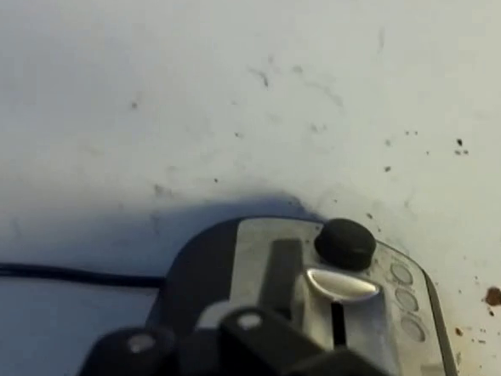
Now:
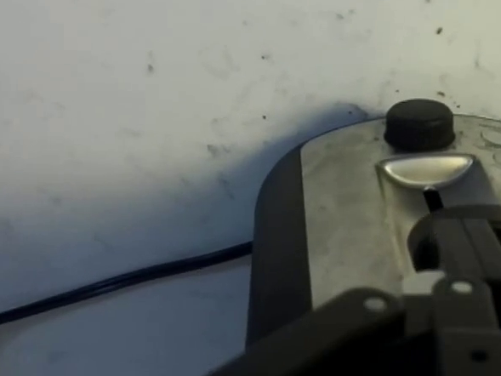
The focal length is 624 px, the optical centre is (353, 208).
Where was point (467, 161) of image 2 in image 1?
[374, 289]
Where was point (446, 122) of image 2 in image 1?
[369, 251]
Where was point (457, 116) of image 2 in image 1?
[377, 244]
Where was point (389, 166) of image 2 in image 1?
[311, 271]
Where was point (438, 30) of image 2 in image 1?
[387, 168]
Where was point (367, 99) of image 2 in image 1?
[308, 198]
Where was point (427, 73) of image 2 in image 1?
[365, 196]
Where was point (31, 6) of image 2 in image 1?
[47, 14]
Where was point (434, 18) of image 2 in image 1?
[387, 158]
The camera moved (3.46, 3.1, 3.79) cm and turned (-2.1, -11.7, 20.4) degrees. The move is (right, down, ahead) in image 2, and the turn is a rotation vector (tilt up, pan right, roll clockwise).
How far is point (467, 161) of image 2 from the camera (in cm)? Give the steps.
In image 1: (374, 289)
Lens distortion: small
With the camera's turn undone = (374, 289) rotated by (2.1, 11.7, -20.4) degrees = (525, 233)
Disparity in y = 233 − 161 = 72 px
Pixels from centre = 233 − 208 = 25 px
Depth = (focal length × move down − pixels from centre × move ahead) / disparity = (624 × 3.1 − 25 × 3.79) / 72 = (1934.4 − 94.75) / 72 = 1839.65 / 72 = 25.6 cm
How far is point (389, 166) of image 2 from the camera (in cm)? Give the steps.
In image 1: (311, 271)
Lens distortion: small
With the camera's turn undone = (311, 271) rotated by (2.1, 11.7, -20.4) degrees = (457, 237)
Disparity in y = 237 − 166 = 71 px
Pixels from centre = 237 − 208 = 29 px
Depth = (focal length × move down − pixels from centre × move ahead) / disparity = (624 × 3.1 − 29 × 3.79) / 71 = (1934.4 − 109.91) / 71 = 1824.49 / 71 = 25.7 cm
